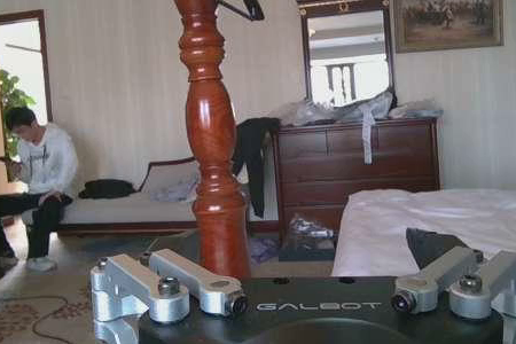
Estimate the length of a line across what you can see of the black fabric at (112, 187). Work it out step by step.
Real size ~ 41.4 cm
Opposite edges: (84, 189), (133, 187)
Size in pixels = sqrt((133 - 84)**2 + (189 - 187)**2) = 49 px
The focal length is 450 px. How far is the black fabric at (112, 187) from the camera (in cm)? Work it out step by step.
Depth = focal length * real size / size in pixels = 450 * 41.4 / 49 = 380.2 cm
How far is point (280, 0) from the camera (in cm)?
377.3
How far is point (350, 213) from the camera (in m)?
1.51
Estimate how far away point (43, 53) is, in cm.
418.6
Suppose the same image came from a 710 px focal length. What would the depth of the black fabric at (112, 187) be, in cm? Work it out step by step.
Depth = focal length * real size / size in pixels = 710 * 41.4 / 49 = 599.9 cm
